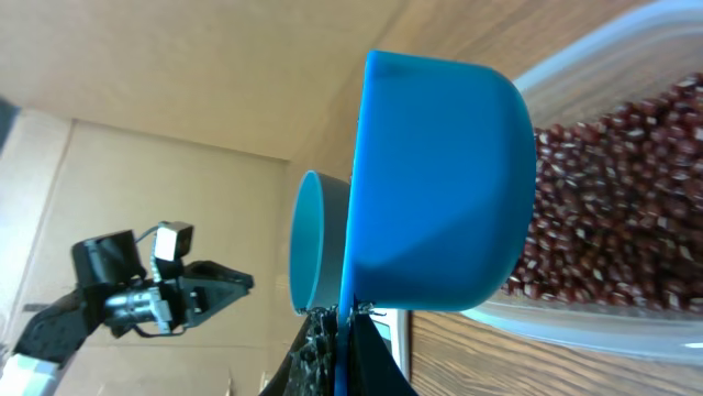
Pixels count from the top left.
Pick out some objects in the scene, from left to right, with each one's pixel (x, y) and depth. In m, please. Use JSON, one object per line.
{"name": "blue cup", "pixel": [321, 209], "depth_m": 0.355}
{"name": "clear plastic container", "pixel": [649, 48], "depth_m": 0.129}

